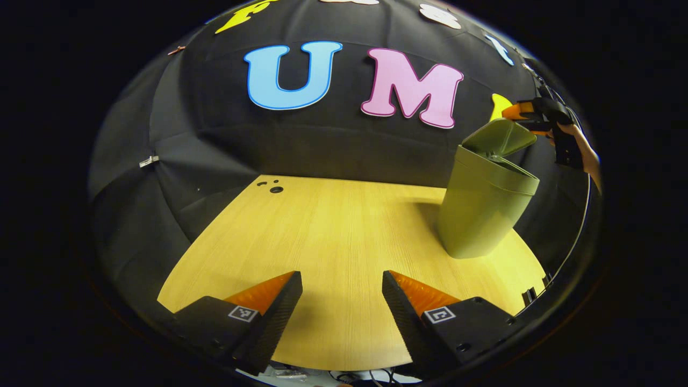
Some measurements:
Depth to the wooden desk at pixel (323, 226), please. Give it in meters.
0.482 meters.
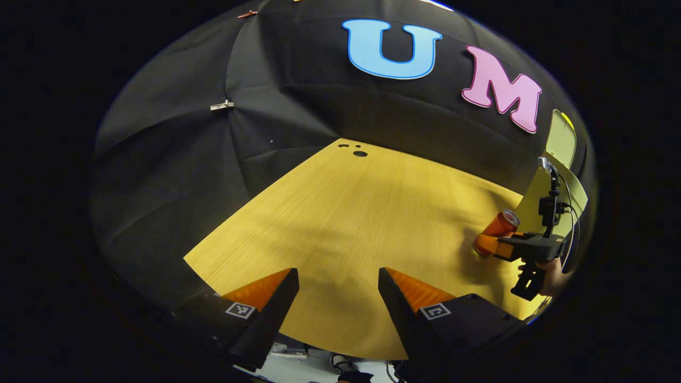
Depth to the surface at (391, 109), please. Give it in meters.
0.510 meters.
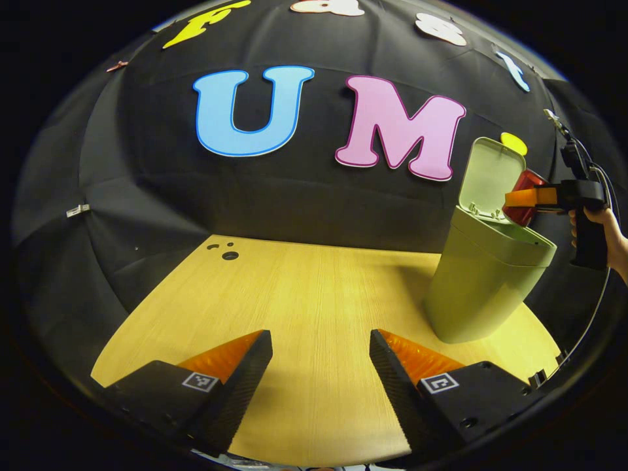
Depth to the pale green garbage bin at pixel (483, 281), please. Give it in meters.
0.263 meters.
